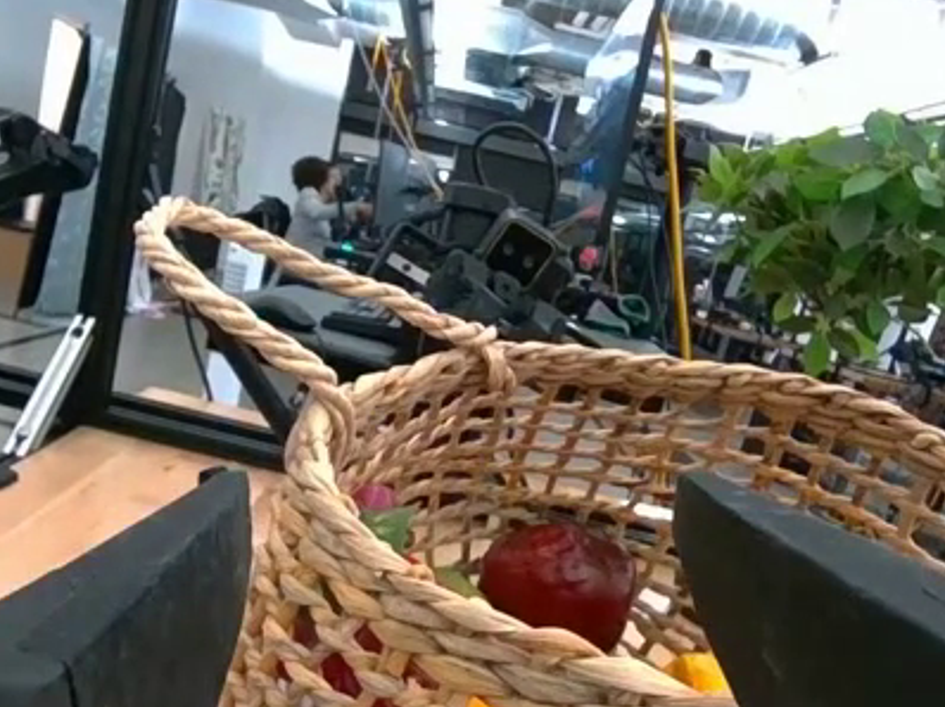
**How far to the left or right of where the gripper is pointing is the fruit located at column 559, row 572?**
Right 73 millimetres.

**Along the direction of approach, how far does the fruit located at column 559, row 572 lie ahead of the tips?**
260 millimetres.

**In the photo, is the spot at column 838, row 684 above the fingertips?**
No.

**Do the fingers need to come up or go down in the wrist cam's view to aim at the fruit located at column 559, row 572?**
Down.

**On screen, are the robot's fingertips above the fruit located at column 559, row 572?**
Yes.

